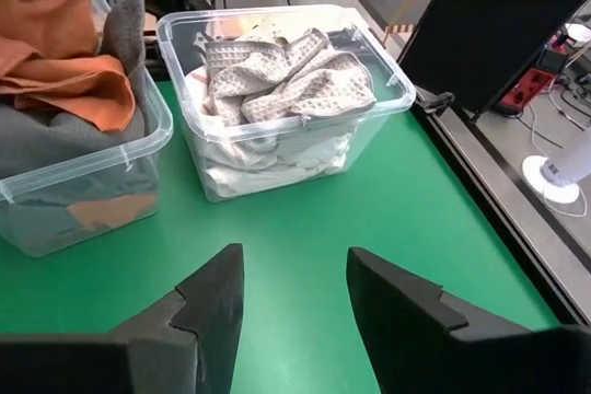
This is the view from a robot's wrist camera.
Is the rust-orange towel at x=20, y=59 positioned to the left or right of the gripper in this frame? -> Left
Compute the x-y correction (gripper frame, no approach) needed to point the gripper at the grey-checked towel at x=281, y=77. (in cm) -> Right: 0.7 cm, up: 4.3 cm
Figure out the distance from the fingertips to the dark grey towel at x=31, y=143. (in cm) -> 25.8 cm
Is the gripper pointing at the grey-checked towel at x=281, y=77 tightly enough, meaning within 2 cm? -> No
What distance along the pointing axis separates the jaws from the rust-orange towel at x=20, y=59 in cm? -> 20.3 cm
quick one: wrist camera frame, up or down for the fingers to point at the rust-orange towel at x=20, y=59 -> Up
